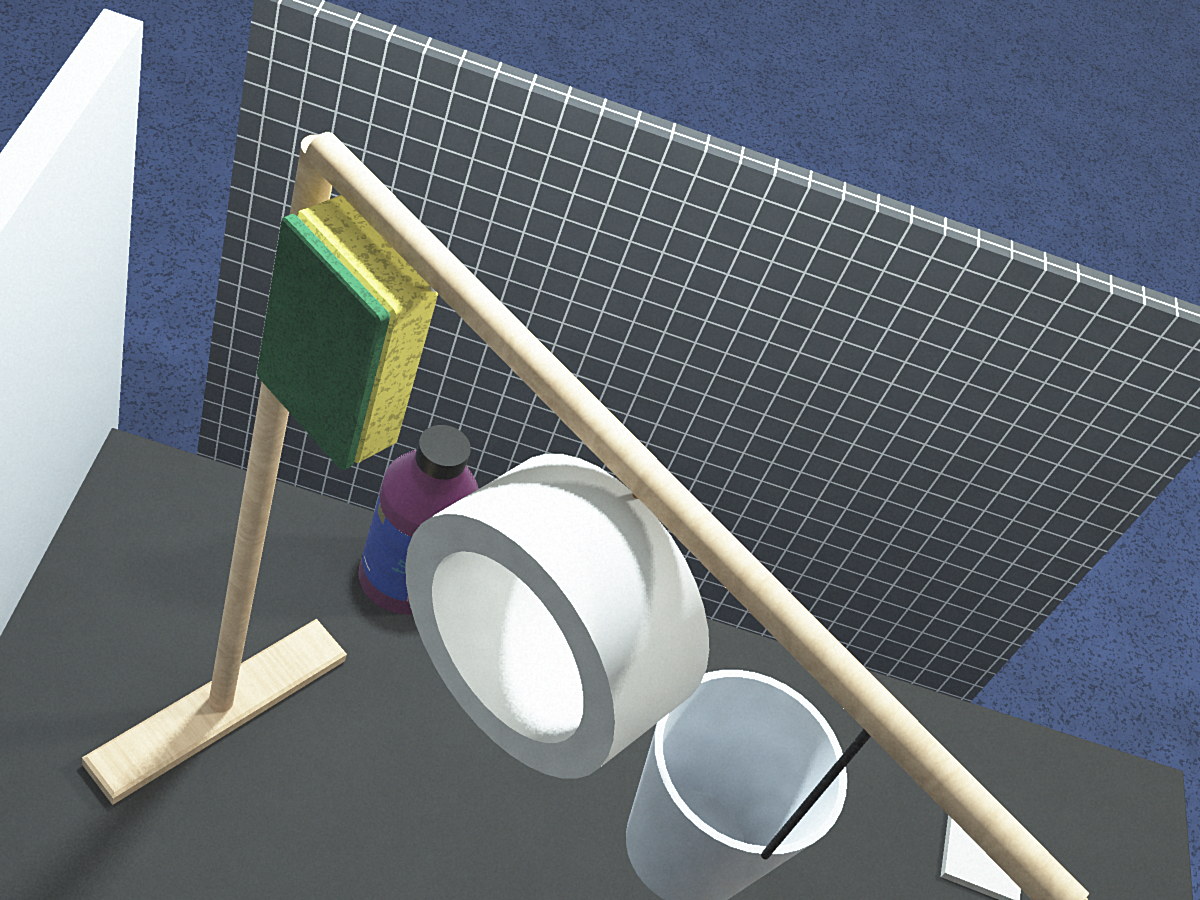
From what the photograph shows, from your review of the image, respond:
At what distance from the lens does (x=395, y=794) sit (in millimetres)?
905

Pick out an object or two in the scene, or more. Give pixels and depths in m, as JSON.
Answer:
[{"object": "bottle", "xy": [410, 505], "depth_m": 0.907}]

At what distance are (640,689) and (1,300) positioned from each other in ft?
1.211

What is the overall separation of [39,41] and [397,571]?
71.77 inches

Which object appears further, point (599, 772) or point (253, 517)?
point (599, 772)

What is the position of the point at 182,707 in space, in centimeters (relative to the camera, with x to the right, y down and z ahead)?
(-23.7, 14.6, 88.9)

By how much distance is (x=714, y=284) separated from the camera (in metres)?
1.193

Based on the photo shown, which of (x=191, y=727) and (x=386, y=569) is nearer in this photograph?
(x=191, y=727)

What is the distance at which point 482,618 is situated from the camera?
58.5 centimetres

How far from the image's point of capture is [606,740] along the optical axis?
1.717 ft

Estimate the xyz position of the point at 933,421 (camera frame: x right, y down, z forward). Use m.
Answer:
(0.268, -0.023, 1.258)

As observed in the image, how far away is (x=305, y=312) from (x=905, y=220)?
63.4cm

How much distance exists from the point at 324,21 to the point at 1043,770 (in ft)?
2.315

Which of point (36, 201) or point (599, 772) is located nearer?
point (36, 201)

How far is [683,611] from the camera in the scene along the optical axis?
1.733ft

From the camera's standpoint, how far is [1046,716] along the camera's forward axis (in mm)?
2160

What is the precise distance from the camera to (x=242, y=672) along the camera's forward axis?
0.913 metres

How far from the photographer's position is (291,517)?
1.004m
